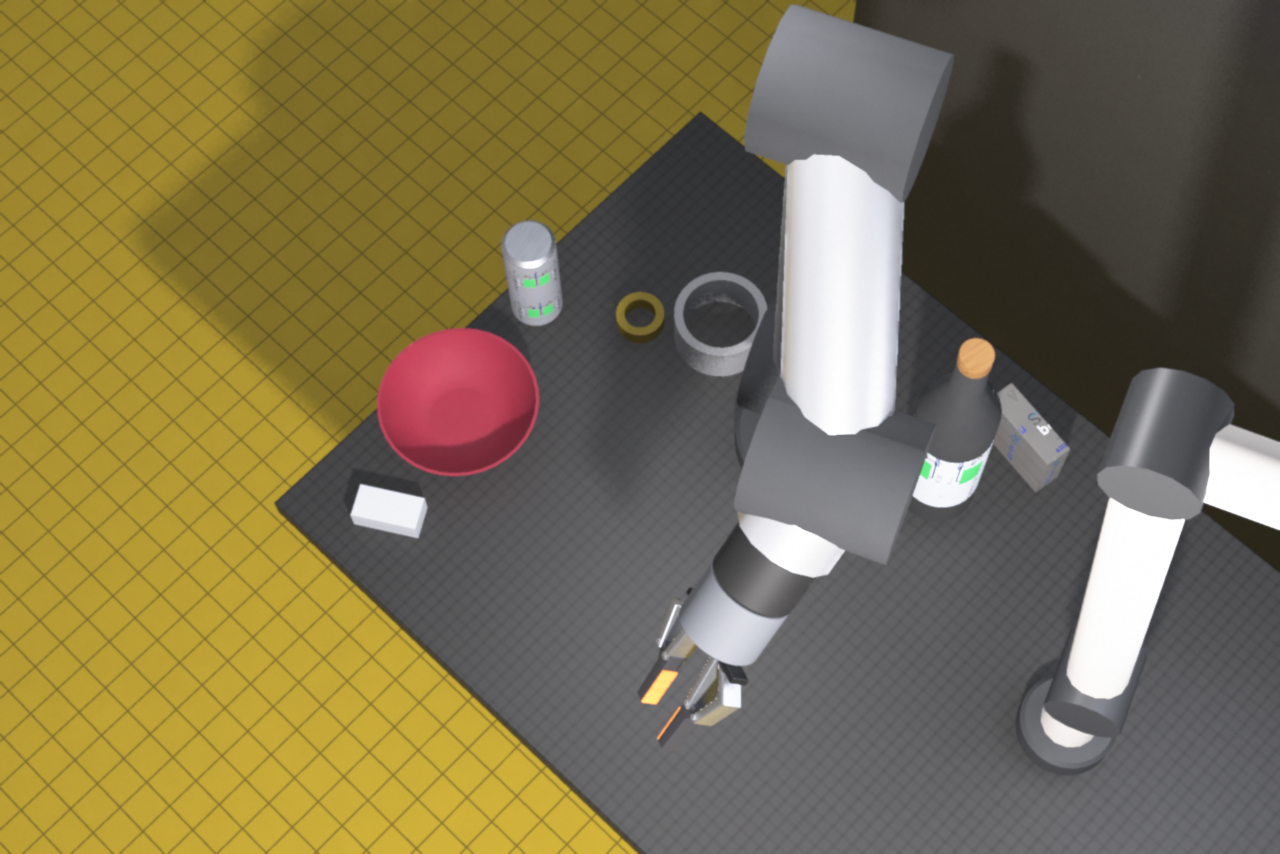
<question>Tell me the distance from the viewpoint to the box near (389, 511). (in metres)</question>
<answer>Around 1.96 m.</answer>
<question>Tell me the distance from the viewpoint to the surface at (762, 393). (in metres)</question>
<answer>Around 1.82 m.</answer>
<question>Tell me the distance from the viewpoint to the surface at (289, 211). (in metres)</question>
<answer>Around 2.89 m.</answer>
